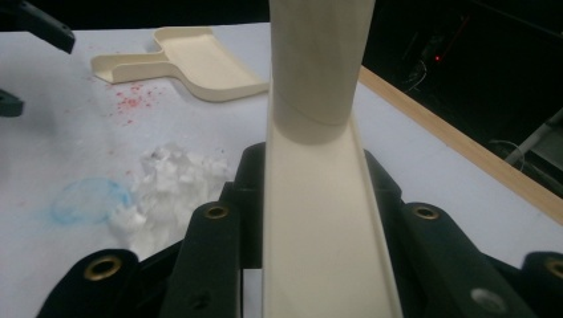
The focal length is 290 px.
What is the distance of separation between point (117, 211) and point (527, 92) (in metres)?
1.70

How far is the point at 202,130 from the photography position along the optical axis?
295 mm

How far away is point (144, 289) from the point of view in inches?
2.50

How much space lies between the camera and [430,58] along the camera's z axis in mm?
1712

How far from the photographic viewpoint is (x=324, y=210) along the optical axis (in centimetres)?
7.8

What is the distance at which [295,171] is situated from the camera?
0.09 meters

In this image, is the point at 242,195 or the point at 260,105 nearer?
the point at 242,195

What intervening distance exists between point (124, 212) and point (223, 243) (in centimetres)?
18.0

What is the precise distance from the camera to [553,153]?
125.7 centimetres

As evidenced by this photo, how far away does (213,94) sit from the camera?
0.32 m

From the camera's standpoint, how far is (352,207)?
0.256ft

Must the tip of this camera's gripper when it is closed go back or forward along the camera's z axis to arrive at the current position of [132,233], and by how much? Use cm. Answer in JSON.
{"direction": "forward", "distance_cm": 8.2}

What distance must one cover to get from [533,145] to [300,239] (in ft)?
5.52

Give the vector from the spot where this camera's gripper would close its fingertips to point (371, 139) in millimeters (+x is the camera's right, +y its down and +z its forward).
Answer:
(100, -32, 234)

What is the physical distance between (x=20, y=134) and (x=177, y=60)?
0.638 feet

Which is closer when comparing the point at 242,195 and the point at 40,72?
the point at 242,195

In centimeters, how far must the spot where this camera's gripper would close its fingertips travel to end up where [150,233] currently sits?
13.5

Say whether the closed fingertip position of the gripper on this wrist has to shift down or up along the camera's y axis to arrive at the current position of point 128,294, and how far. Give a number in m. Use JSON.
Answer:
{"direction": "down", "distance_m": 0.018}

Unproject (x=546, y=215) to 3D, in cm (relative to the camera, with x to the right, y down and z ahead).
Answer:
(29.3, 6.1, 31.5)

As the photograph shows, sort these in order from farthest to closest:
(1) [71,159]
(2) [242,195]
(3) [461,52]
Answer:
(3) [461,52], (1) [71,159], (2) [242,195]

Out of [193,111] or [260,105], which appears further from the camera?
[260,105]

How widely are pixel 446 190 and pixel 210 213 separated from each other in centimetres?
30.7

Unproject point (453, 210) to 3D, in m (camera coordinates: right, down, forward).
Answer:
(0.175, 0.051, 0.290)

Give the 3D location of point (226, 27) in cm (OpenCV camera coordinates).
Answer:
(-9.2, -22.7, 49.0)

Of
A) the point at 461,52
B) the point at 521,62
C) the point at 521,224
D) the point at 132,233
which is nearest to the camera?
the point at 132,233

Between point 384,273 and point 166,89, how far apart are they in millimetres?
325

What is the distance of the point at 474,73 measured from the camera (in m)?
1.52
